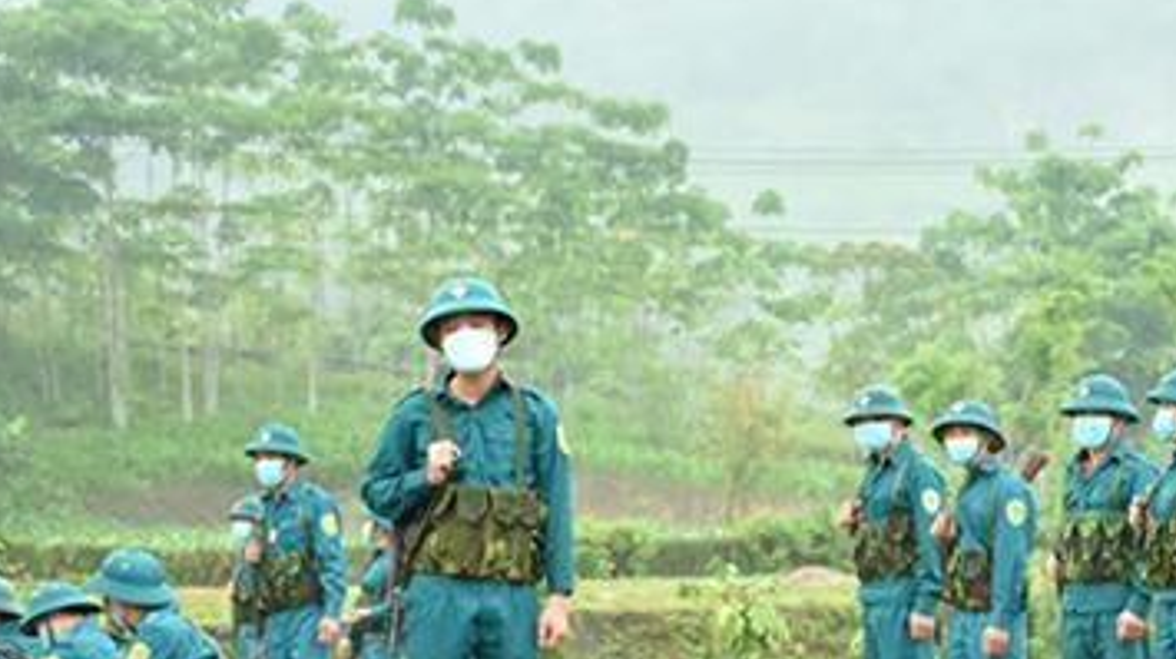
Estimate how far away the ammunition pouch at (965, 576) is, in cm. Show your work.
Opposite edges: (968, 548), (968, 611)
Physical size ≈ 33.3 cm
Size in pixels = 611 − 548 = 63 px
Focal length ≈ 2200 px
Distance from the camera = focal length × physical size ÷ size in pixels = 2200 × 33.3 ÷ 63 = 1162.9 cm
